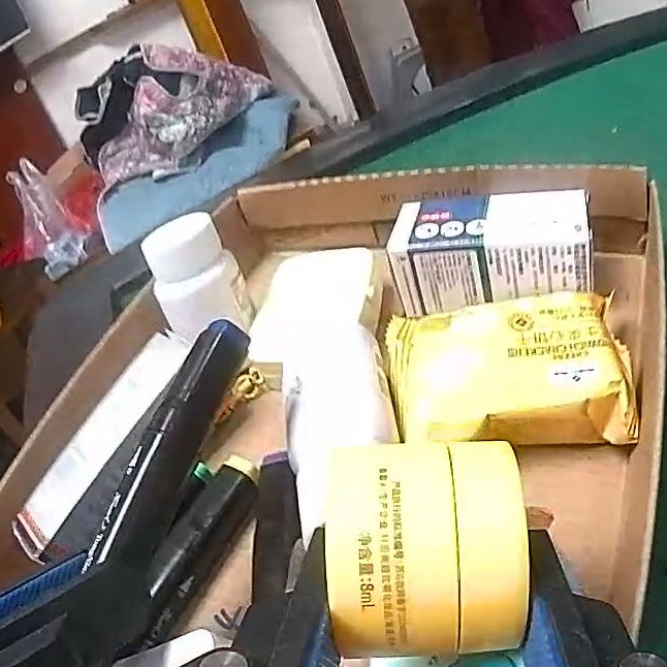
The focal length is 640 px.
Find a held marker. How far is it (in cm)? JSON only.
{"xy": [165, 434], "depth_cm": 14.9}
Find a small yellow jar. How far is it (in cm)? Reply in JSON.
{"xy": [427, 548], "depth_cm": 9.8}
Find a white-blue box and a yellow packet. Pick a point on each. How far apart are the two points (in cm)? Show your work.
White-blue box: at (491, 247), depth ≈ 22.2 cm
Yellow packet: at (511, 373), depth ≈ 18.5 cm
Difference across the image ≈ 4.5 cm
Depth difference = 22.2 − 18.5 = 3.7 cm
Distance = √(difference across the image² + depth difference²) = √(4.5² + 3.7²) = 5.8 cm
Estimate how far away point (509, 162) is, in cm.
34.3
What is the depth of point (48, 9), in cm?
135.1
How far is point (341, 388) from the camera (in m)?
0.190
